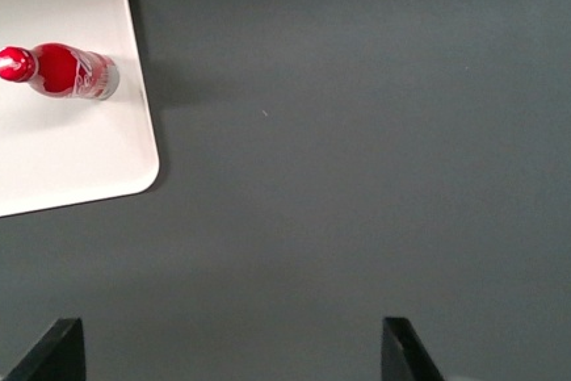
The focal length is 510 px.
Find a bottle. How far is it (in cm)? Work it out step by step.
Location: (57, 70)
Endpoints: (51, 94), (61, 43)
Size in the image = √((61 - 51)² + (94 - 43)²) = 52 px
Actual size ≈ 5.0 cm
Depth = focal length × actual size / size in the image = 510 × 5.0 / 52 = 49.0 cm
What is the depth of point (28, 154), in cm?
60.1
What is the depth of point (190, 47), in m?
0.583
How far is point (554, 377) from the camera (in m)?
0.596
